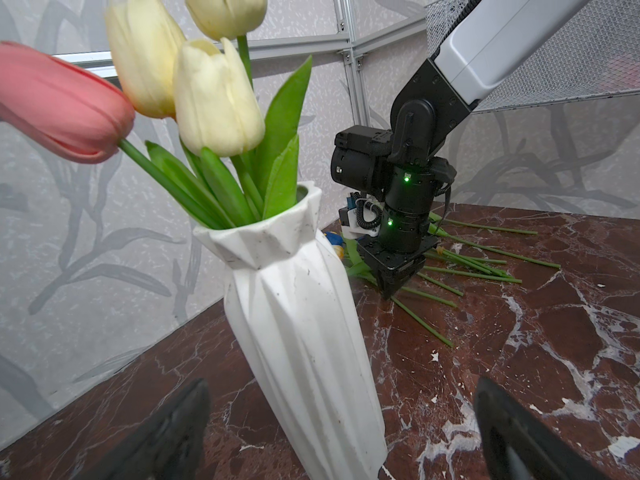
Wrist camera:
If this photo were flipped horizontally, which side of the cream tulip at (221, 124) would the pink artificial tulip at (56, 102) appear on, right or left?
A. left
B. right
B
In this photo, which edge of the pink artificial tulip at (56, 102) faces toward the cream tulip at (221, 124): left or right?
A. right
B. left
A
